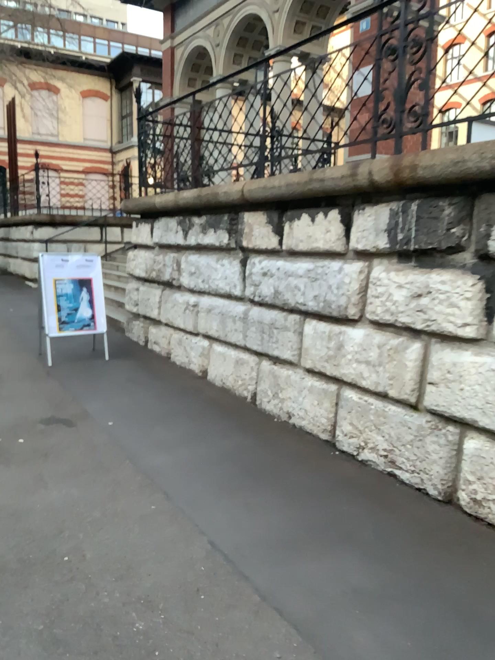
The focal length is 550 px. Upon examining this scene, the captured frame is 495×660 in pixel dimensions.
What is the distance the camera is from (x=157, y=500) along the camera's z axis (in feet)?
9.98

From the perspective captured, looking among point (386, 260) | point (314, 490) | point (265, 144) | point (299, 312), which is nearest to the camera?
point (314, 490)

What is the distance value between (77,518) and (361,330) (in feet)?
6.81

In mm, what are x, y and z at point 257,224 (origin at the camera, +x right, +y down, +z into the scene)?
(98, -851, 4754)

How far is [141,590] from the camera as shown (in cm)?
230

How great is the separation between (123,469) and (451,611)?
79.4 inches

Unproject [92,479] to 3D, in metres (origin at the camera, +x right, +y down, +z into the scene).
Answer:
(-0.91, 0.93, 3.27)

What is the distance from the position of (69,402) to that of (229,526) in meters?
2.16

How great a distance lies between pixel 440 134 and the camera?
3111 mm

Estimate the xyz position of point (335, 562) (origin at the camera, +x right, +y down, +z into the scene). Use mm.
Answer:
(406, 1094, 2514)

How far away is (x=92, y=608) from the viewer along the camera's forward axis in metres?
2.18

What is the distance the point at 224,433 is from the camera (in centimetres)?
407

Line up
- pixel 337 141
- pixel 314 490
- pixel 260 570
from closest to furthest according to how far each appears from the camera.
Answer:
1. pixel 260 570
2. pixel 314 490
3. pixel 337 141

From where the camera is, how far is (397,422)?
3391 mm

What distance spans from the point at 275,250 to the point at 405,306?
146cm

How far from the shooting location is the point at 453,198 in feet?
10.3

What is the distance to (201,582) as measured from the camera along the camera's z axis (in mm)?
2357

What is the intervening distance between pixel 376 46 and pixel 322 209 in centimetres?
111

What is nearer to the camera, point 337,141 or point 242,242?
point 337,141

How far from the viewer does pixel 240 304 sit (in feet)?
16.0

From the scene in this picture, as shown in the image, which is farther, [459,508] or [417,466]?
[417,466]

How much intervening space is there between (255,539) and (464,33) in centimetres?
293

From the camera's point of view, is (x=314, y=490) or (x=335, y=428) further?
(x=335, y=428)
